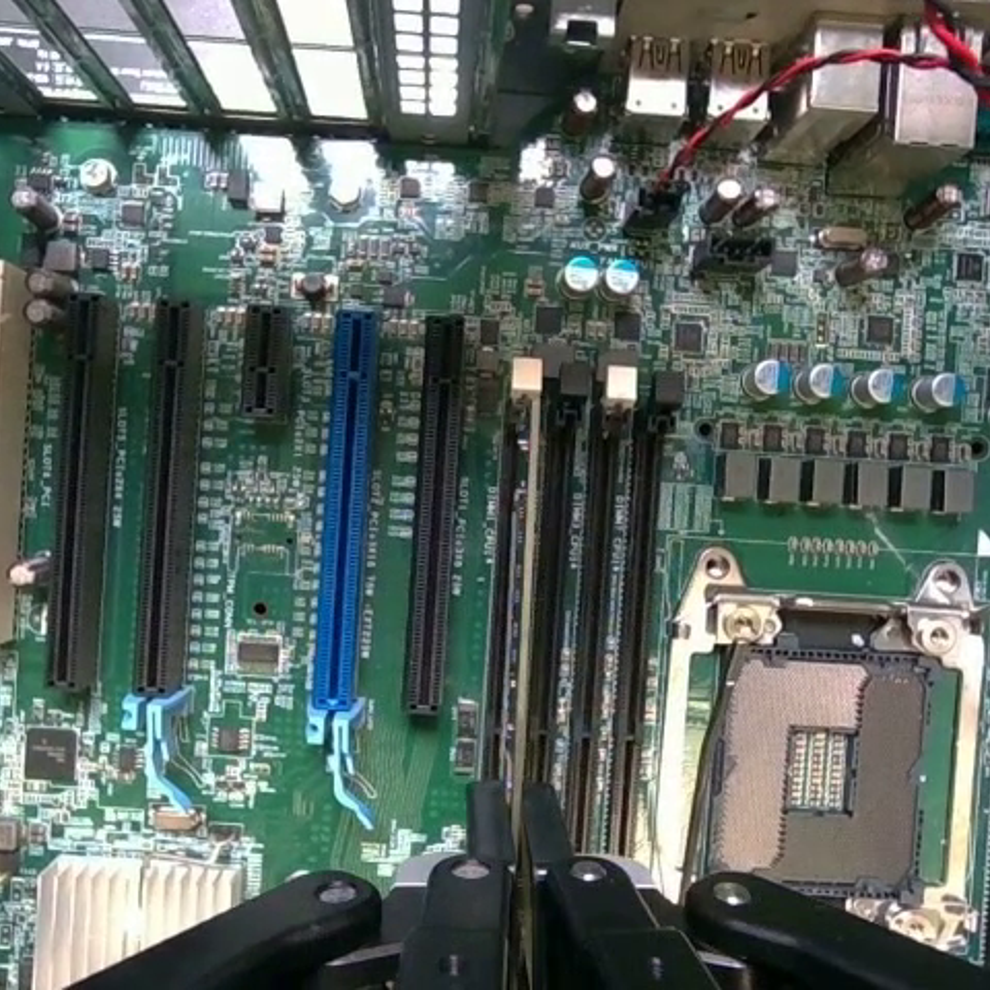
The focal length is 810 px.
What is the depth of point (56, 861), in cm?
18.8
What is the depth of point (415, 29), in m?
0.147
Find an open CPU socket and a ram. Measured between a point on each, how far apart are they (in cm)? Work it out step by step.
Open CPU socket: at (821, 764), depth ≈ 19.4 cm
Ram: at (522, 599), depth ≈ 18.8 cm
Difference across the image ≈ 8.3 cm
Depth difference = 19.4 - 18.8 = 0.6 cm
Straight-line distance = √(difference across the image² + depth difference²) = √(8.3² + 0.6²) = 8.3 cm
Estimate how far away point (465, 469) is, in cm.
19.3
